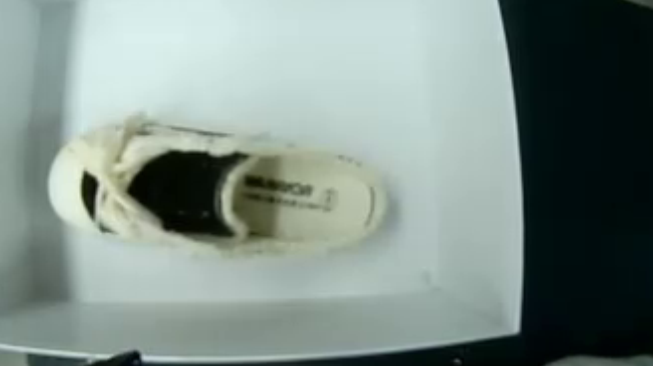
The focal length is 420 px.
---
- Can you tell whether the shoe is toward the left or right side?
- left
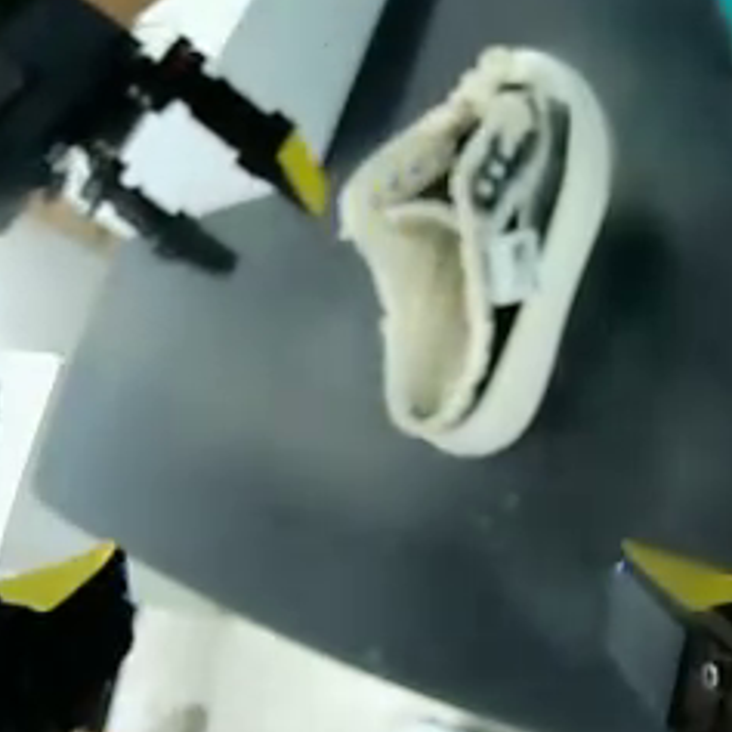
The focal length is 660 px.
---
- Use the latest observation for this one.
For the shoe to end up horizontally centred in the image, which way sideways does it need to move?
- left
